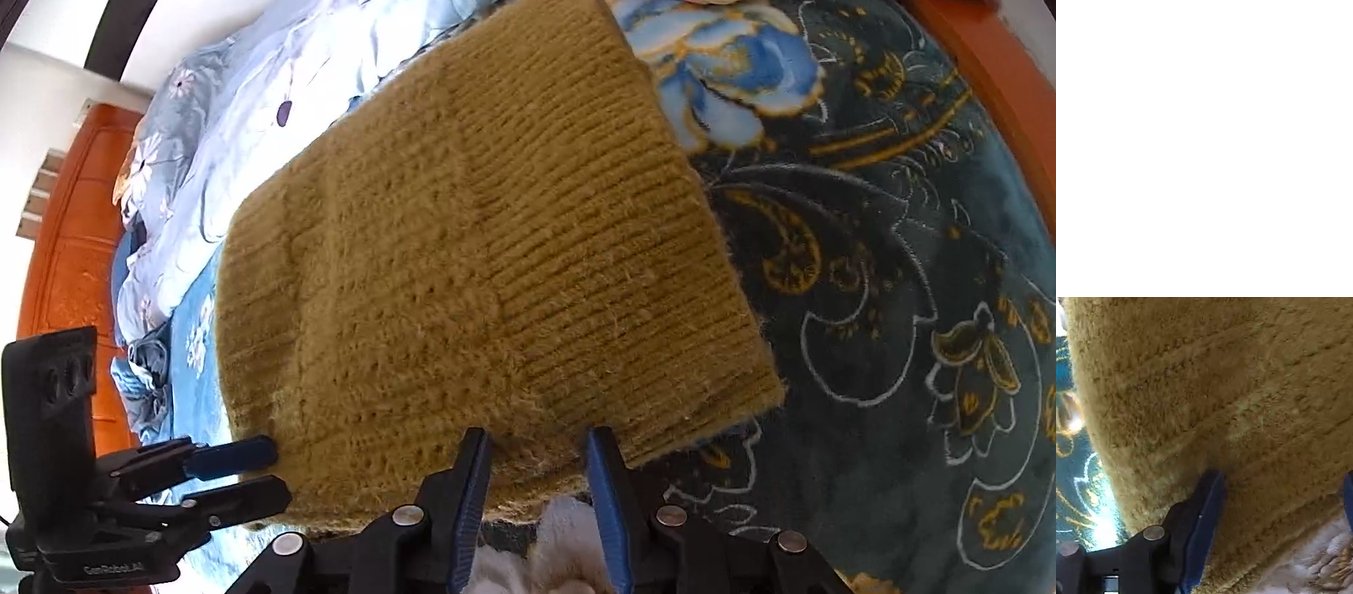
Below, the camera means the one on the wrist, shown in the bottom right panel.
Query: Less than 30 cm from the camera: is that where the mustard-yellow knitted sweater located at (x=1262, y=311) is?
Result: yes
Query: Compared to pixel (x=1208, y=484), how much farther from the lens is pixel (x=1116, y=542)? Round it.
Result: ~12 cm
Query: How far do you reckon pixel (x=1223, y=315) is from the mustard-yellow knitted sweater located at (x=1262, y=311)? Round it.
Result: ~2 cm
Query: Pixel (x=1264, y=415) is less than 6 cm from camera, true?
Result: no
Query: Find the depth of pixel (x=1177, y=522). Round it.
Result: ~9 cm
